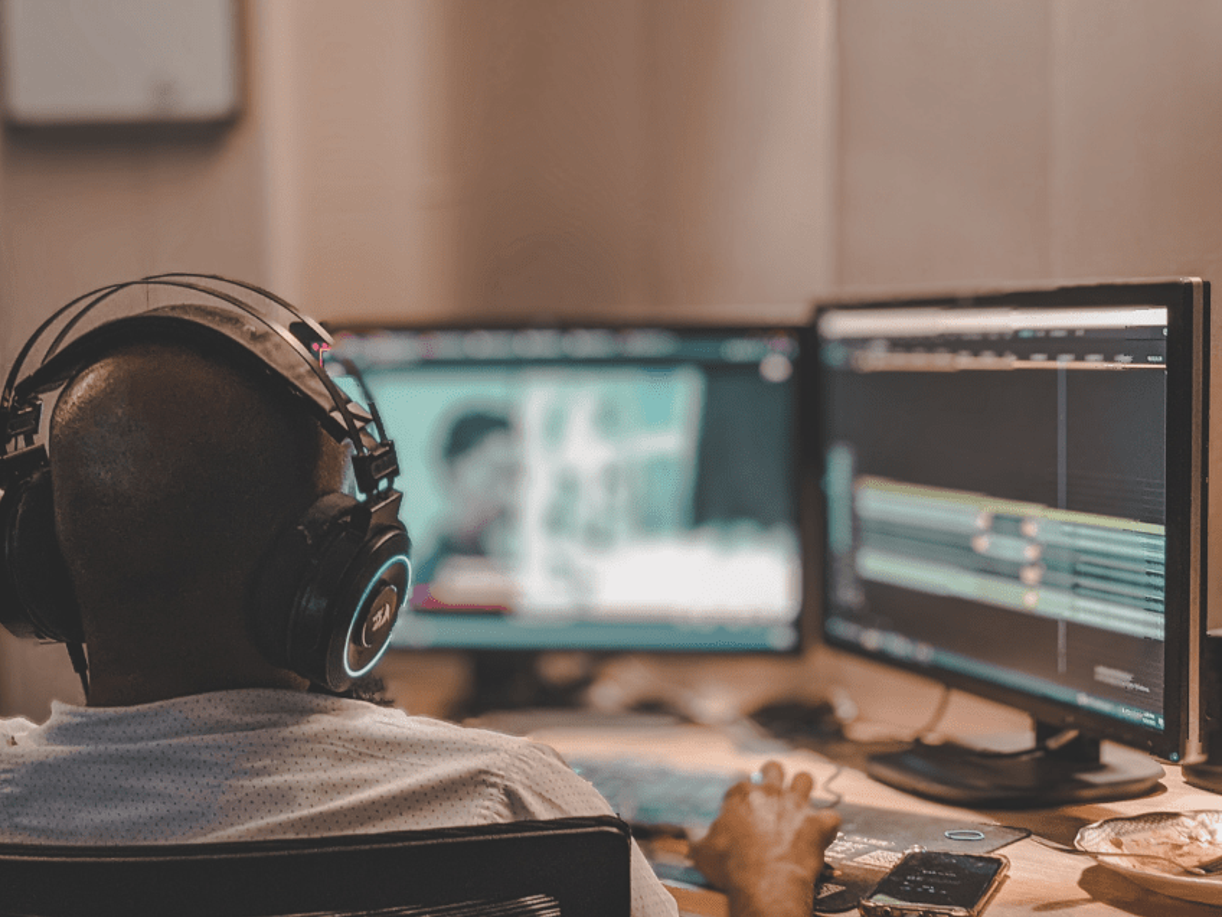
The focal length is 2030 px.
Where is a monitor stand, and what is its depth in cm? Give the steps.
Position in the image: (1018, 772)
Opposite edges: (871, 772), (1159, 772)
Span in pixels = 1159 - 871 = 288 px
Real span ≈ 21.4 cm
Depth = focal length * real span / span in pixels = 2030 * 21.4 / 288 = 150.8 cm
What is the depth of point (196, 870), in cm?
96.0
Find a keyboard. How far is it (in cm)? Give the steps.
Position in the image: (702, 802)
Opposite edges: (568, 763), (1022, 836)
Span in pixels = sqrt((1022 - 568)^2 + (836 - 763)^2) = 460 px
Real span ≈ 32.4 cm
Depth = focal length * real span / span in pixels = 2030 * 32.4 / 460 = 143.0 cm
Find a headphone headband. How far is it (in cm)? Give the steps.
Position in the image: (218, 322)
Opposite edges: (25, 345), (365, 385)
Span in pixels = sqrt((365 - 25)^2 + (385 - 345)^2) = 342 px
Real span ≈ 18.9 cm
Depth = focal length * real span / span in pixels = 2030 * 18.9 / 342 = 112.2 cm
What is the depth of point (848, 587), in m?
1.709
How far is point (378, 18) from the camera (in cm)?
194.0
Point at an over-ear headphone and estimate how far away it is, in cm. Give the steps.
Position in the image: (311, 554)
Opposite edges: (5, 390), (407, 576)
Span in pixels = sqrt((407 - 5)^2 + (576 - 390)^2) = 443 px
Real span ≈ 24.5 cm
Depth = focal length * real span / span in pixels = 2030 * 24.5 / 443 = 112.3 cm
